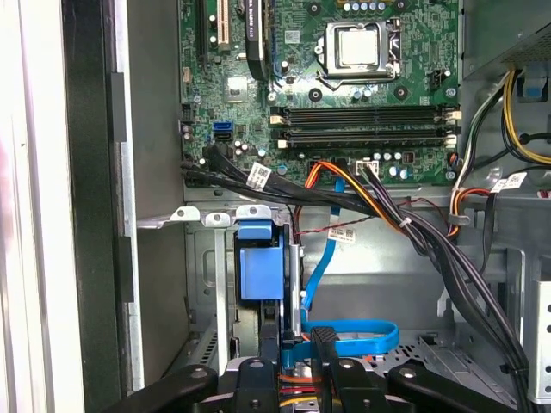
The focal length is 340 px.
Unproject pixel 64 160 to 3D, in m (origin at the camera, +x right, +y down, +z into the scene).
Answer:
(-0.208, -0.051, 0.335)

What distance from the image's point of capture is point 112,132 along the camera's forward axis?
0.515 feet

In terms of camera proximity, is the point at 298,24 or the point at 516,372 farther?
the point at 298,24

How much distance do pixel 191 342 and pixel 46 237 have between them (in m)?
0.184

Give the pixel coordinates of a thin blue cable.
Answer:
(355, 348)

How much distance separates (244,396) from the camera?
0.092m

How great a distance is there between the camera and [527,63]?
10.61 inches

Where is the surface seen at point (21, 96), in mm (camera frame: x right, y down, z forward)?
(-250, -113, 333)

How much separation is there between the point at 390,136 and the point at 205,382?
10.03 inches

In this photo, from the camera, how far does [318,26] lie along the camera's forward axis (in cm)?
30.1

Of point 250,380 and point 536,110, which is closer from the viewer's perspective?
point 250,380

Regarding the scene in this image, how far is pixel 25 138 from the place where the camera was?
335mm

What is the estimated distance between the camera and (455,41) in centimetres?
29.8

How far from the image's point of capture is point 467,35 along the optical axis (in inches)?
11.81

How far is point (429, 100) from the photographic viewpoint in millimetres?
300

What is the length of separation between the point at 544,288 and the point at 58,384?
1.381 ft

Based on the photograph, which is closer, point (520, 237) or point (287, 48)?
point (520, 237)

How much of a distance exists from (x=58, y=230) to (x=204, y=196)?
156 mm
